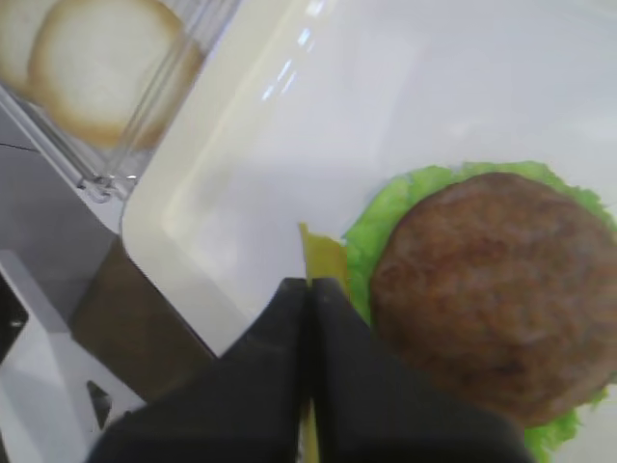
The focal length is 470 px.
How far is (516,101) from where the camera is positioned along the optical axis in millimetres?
208

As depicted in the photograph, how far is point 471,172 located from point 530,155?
3.5cm

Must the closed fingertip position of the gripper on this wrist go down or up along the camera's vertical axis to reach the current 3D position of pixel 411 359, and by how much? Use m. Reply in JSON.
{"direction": "down", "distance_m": 0.030}

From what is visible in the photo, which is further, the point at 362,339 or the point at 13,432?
the point at 13,432

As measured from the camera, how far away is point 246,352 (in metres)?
0.080

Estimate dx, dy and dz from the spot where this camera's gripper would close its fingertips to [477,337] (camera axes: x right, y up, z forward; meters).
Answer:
(0.060, -0.018, 0.048)

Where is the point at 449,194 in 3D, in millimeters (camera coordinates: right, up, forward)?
(53, 9, 179)

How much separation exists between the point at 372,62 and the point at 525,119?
0.079 meters

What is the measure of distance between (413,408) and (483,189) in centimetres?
12.7

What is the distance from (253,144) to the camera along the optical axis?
0.270 m

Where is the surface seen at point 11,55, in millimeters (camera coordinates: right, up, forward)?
(-180, 97, 284)

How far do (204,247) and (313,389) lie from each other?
7.25 inches

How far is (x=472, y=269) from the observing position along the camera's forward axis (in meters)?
0.172

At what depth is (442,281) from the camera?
0.177m

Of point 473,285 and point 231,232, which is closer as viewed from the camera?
point 473,285

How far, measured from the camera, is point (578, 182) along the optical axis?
19.5cm

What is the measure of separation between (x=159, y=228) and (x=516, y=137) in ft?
0.681

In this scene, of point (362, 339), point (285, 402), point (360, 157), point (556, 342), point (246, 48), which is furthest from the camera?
point (246, 48)

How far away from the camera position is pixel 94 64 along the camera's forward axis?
26.6 cm

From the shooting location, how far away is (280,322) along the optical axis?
0.300 feet

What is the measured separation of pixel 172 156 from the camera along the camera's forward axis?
0.909 ft

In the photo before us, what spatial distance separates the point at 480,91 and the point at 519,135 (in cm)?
2.7

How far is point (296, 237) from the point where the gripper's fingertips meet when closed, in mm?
132

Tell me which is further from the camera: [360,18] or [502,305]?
[360,18]

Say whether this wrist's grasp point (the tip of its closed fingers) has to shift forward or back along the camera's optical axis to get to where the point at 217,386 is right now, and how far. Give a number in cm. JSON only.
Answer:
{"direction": "back", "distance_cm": 5.5}

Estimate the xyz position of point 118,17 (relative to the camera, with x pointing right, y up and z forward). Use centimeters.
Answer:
(-10.7, 11.0, 26.3)

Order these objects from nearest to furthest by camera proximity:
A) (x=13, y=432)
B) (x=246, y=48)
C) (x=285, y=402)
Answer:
(x=285, y=402)
(x=246, y=48)
(x=13, y=432)
